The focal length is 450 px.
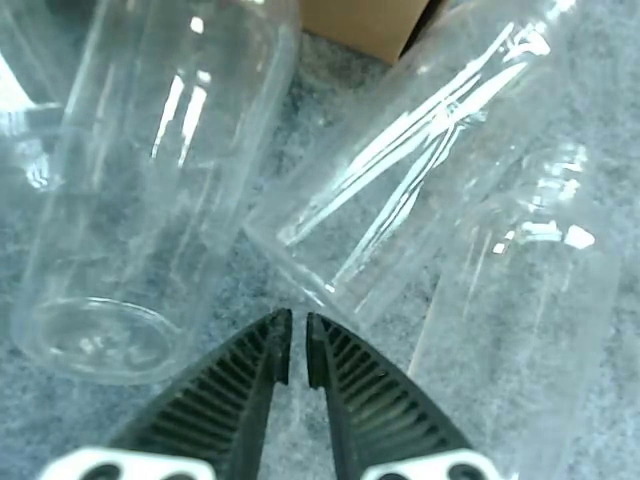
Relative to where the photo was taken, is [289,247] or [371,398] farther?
[289,247]

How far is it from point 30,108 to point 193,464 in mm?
115

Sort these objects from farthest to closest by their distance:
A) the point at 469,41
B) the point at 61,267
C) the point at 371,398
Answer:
the point at 469,41 → the point at 61,267 → the point at 371,398

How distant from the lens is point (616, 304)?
144 mm

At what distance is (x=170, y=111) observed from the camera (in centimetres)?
13.5

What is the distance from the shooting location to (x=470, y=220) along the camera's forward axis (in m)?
0.141

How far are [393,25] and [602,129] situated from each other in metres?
0.079

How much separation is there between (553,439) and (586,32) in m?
0.133

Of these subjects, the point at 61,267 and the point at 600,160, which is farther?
the point at 600,160

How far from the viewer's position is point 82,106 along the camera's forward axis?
0.132 m

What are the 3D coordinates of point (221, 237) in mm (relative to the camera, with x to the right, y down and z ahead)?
(-33, -1, 133)

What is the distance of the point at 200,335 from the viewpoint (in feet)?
0.424

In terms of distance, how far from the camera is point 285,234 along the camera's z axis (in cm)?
13.5

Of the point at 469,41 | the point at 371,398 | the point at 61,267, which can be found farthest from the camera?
the point at 469,41

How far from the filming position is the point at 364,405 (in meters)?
0.089

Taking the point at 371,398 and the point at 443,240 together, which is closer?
the point at 371,398

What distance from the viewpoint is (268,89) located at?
13.9cm

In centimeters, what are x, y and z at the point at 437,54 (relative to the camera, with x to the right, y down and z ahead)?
(3.4, -6.0, 14.6)

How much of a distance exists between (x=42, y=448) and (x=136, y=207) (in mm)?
70

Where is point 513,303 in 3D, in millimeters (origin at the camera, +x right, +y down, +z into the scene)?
(56, 20, 141)

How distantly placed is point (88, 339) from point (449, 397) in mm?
105

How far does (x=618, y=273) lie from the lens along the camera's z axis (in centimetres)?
14.5

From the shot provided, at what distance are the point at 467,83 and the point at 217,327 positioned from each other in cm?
10.9
